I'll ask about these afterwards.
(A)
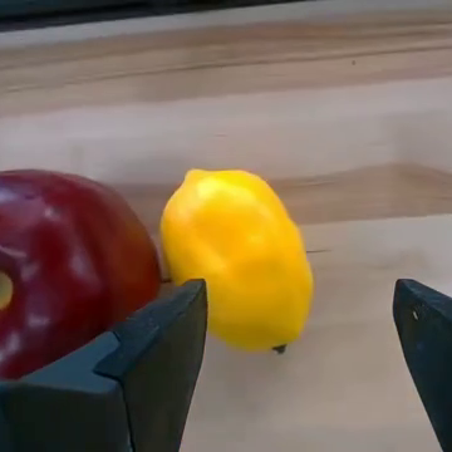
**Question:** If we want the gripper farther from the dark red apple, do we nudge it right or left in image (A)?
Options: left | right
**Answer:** right

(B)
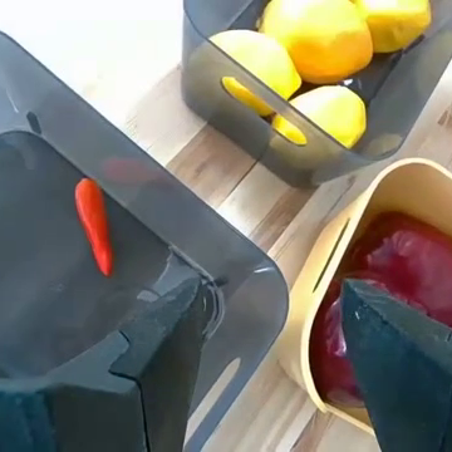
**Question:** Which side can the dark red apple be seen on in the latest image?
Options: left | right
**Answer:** right

